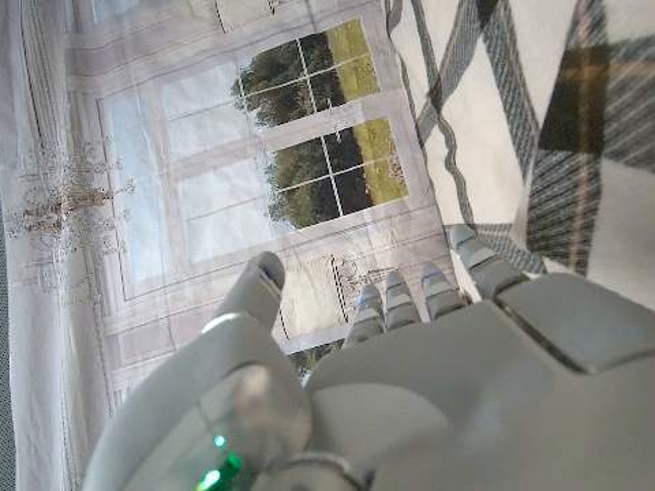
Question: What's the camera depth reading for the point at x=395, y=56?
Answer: 56.9cm

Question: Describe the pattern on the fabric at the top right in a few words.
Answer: Dark plaid lines on white

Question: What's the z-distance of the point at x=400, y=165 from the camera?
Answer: 53.9cm

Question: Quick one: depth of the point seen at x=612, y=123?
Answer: 10.3cm

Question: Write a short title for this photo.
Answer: Robot hand over printed fabric

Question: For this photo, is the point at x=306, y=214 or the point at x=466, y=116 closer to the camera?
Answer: The point at x=466, y=116

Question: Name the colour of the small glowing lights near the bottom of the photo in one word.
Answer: Green

